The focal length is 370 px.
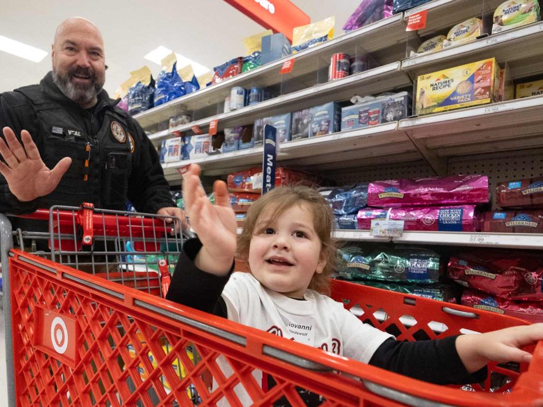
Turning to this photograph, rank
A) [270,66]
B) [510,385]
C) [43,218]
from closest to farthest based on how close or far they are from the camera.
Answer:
[510,385] < [43,218] < [270,66]

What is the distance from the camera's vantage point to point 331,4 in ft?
14.7

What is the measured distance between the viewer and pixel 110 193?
1.58 meters

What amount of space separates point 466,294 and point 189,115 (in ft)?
9.29

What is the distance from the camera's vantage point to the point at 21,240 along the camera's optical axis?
3.16 ft

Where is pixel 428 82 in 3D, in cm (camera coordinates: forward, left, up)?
(165, -71, 54)

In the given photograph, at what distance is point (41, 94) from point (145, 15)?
12.9ft

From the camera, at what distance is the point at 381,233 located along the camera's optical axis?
1.74 metres

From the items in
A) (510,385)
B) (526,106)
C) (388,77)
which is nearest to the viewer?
(510,385)

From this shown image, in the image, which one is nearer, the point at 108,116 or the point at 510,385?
the point at 510,385

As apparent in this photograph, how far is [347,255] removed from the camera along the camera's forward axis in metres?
2.03

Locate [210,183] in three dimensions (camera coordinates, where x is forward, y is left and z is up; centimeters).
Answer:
(350, 58, 19)

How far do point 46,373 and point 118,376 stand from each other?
14.3 inches

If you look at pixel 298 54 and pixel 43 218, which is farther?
pixel 298 54

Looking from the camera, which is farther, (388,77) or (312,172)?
(312,172)

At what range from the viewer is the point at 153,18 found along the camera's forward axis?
486 cm

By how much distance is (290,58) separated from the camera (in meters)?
2.26

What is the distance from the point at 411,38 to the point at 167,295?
1926 millimetres

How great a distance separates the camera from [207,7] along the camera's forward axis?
4587 mm

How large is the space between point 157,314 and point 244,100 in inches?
92.5

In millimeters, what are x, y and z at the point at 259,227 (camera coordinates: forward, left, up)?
(994, 32, -64)

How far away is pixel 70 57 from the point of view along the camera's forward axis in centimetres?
166

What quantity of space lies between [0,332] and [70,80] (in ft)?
8.68
